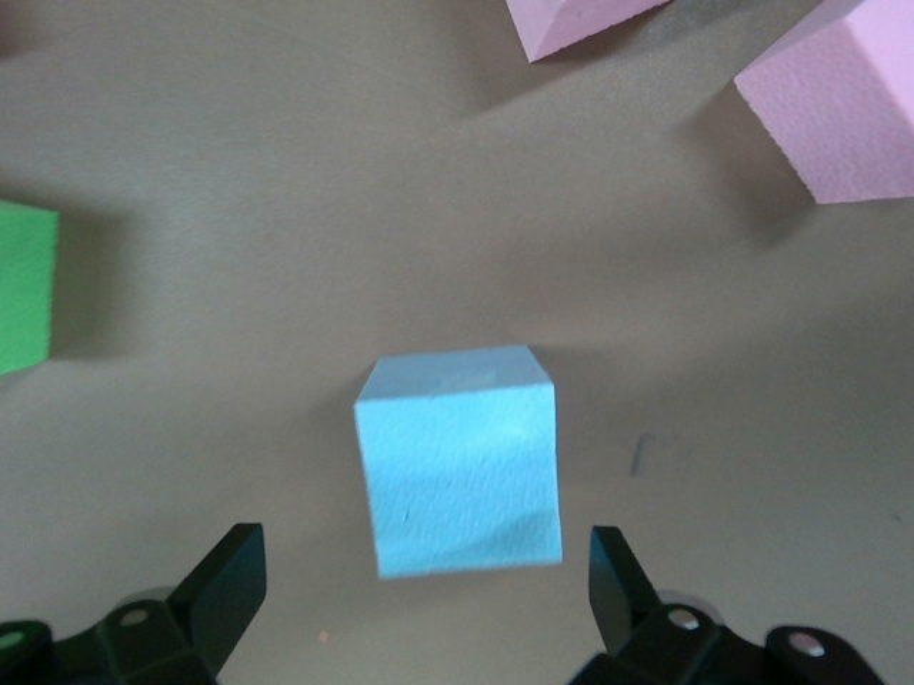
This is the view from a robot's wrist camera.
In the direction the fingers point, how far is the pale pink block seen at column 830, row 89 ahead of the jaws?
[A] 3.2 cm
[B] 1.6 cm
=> [B] 1.6 cm
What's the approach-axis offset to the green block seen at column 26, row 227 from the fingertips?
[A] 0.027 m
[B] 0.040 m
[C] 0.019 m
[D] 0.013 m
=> [B] 0.040 m
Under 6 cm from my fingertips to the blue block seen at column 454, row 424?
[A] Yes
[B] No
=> [A] Yes
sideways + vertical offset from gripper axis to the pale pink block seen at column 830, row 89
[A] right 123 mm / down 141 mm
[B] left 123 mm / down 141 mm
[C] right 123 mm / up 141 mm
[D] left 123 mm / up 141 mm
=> [C] right 123 mm / up 141 mm
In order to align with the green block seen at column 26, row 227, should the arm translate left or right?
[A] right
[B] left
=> [B] left
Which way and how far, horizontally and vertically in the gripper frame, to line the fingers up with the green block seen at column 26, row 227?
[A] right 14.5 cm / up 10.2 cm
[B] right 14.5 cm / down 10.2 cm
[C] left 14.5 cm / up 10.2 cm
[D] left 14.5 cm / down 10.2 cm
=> [C] left 14.5 cm / up 10.2 cm
